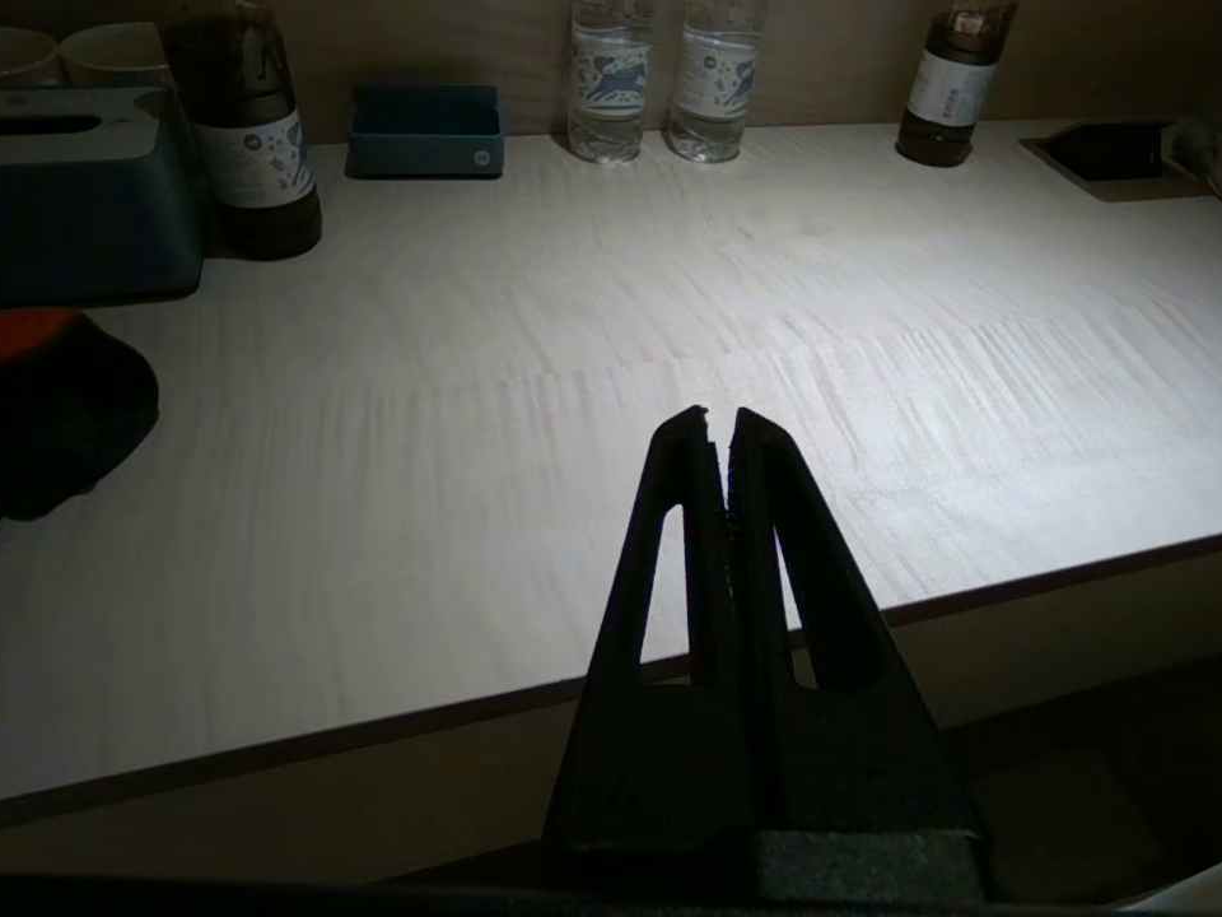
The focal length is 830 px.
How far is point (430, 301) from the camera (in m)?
0.527
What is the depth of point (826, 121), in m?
0.782
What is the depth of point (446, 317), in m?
0.515
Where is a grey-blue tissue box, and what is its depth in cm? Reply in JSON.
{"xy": [424, 129], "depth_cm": 64.4}
